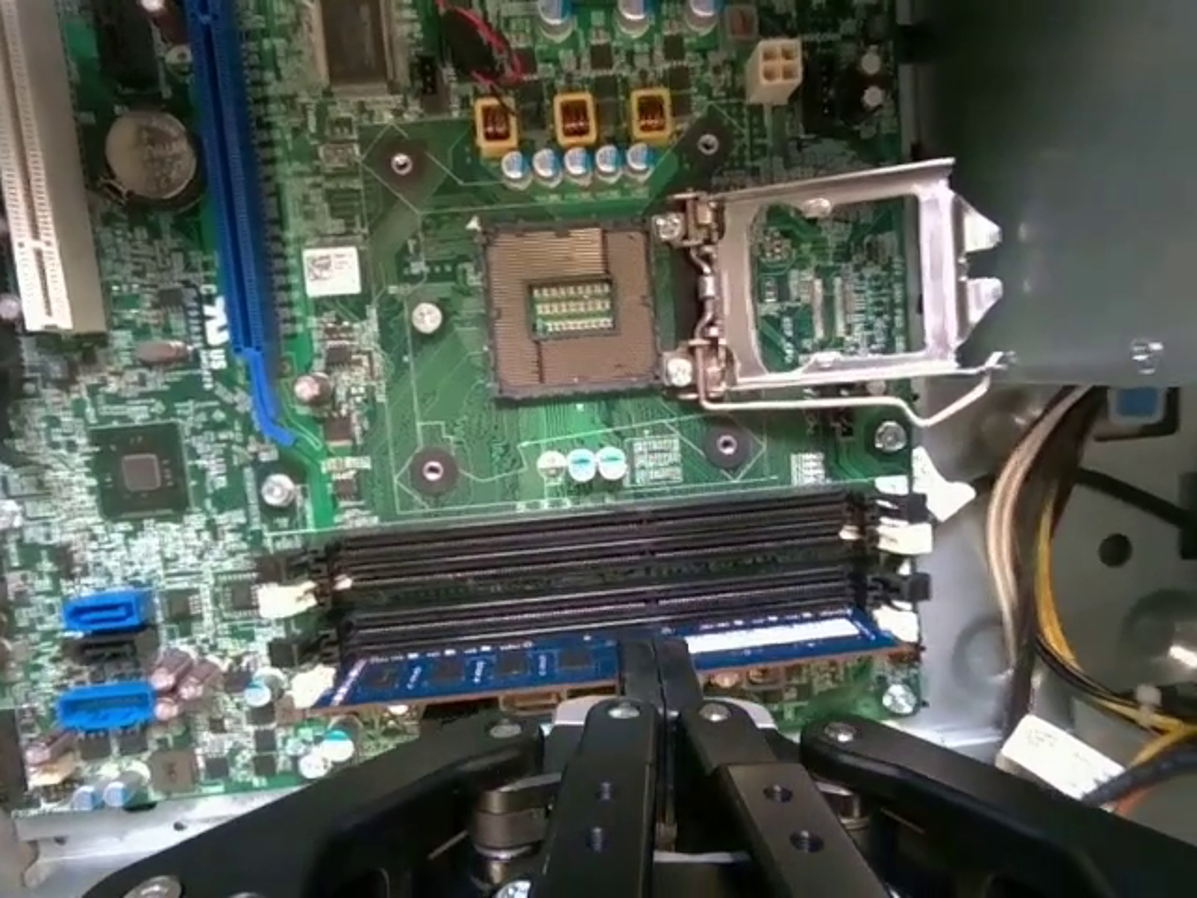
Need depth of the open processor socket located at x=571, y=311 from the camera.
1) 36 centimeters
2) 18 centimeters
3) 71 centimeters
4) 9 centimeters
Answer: 2
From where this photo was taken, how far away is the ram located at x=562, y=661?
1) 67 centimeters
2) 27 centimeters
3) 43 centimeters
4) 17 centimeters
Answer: 4
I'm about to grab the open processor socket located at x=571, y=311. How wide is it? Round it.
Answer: 4 centimeters
